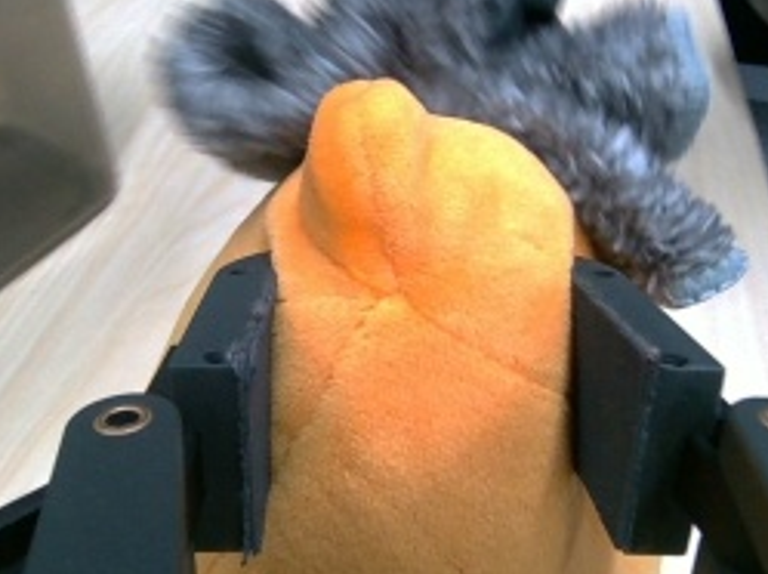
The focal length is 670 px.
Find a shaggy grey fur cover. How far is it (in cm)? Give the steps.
Location: (593, 91)
Endpoints: (213, 0), (687, 147)
Span in the image = sqrt((687 - 213)^2 + (147 - 0)^2) = 496 px
Actual span ≈ 8.6 cm
Distance = focal length * actual span / span in the image = 670 * 8.6 / 496 = 11.6 cm
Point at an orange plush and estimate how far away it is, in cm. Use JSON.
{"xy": [433, 529], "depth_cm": 7.8}
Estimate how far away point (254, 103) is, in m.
0.109
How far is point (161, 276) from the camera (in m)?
0.287
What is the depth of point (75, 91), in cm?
28.3
